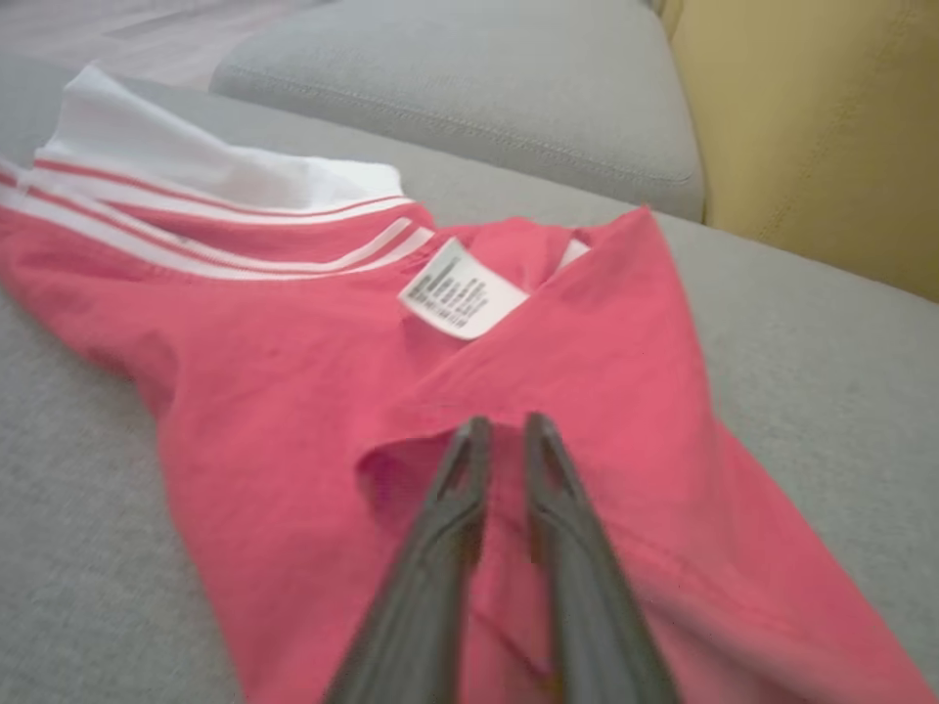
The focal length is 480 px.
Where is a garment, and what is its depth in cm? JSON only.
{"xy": [206, 257], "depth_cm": 17.5}
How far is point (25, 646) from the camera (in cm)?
10.4
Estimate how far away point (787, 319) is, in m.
0.252
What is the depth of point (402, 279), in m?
0.185
